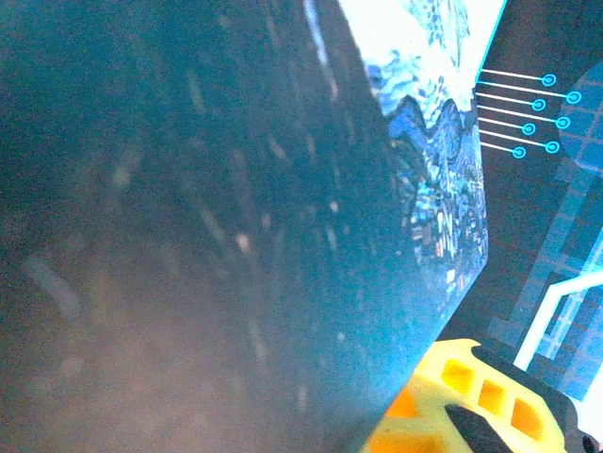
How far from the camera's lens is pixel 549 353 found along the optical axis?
550mm

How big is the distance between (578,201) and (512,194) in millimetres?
87

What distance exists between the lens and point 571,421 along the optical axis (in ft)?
0.375

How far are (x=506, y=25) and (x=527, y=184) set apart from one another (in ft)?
0.837

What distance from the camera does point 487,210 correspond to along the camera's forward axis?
0.593 metres

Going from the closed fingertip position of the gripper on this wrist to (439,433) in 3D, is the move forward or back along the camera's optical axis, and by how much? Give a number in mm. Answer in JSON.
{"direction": "back", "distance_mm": 40}

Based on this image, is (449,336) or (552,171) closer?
(552,171)

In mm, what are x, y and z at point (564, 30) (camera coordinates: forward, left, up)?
(535, -388, 287)

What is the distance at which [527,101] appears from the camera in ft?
1.841

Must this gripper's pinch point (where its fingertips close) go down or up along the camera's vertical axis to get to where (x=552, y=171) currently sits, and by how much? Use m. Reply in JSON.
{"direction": "up", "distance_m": 0.116}

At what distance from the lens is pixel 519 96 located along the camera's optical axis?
56.6cm

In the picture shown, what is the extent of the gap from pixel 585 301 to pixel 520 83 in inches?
13.41

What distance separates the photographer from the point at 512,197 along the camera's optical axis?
57.4 centimetres

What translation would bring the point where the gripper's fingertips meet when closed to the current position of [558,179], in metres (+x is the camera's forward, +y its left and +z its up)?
(0.449, -0.382, 0.103)

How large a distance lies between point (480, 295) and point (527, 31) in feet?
1.378

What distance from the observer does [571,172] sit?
533mm

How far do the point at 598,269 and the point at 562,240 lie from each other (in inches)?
2.34

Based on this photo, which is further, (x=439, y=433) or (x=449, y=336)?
(x=449, y=336)

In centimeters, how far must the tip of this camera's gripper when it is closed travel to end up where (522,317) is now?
59.8

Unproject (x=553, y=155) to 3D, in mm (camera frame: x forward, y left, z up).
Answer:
(544, -378, 106)

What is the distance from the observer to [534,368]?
0.561 meters

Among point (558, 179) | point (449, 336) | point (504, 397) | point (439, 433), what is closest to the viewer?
point (439, 433)

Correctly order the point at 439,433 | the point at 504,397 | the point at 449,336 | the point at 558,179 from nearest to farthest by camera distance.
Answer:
the point at 439,433
the point at 504,397
the point at 558,179
the point at 449,336

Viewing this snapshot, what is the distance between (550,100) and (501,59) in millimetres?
99

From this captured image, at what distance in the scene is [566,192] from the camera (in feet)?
1.762

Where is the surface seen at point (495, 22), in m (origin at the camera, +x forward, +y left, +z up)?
(0.529, -0.283, 0.297)
